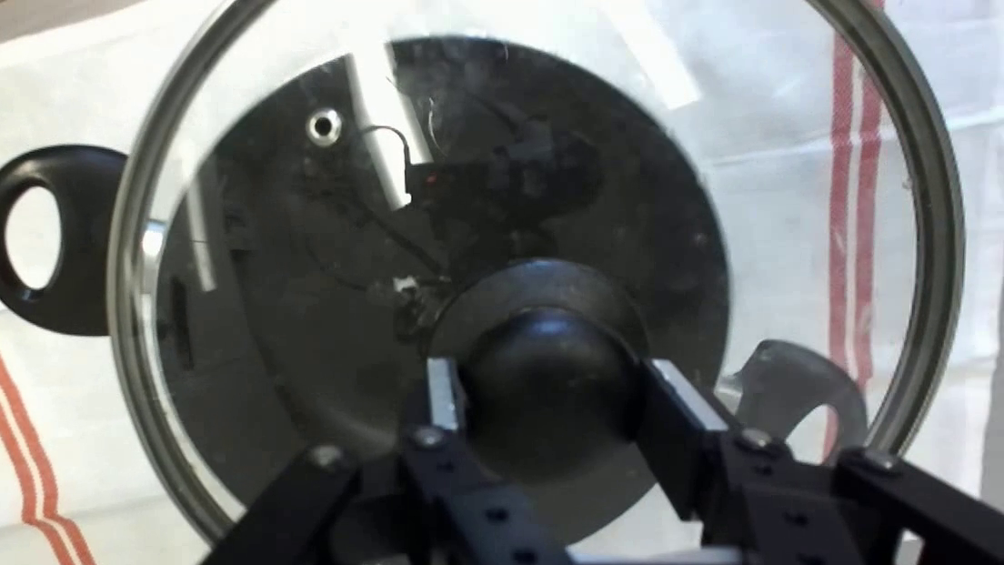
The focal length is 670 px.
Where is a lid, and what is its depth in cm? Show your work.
Position in the image: (427, 166)
Opposite edges: (110, 277), (960, 277)
Apparent span = 960 - 110 = 850 px
Actual span ≈ 24.6 cm
Depth = focal length * actual span / apparent span = 670 * 24.6 / 850 = 19.4 cm
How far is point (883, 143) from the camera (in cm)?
35.4
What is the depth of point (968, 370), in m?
0.392
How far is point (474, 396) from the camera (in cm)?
15.6
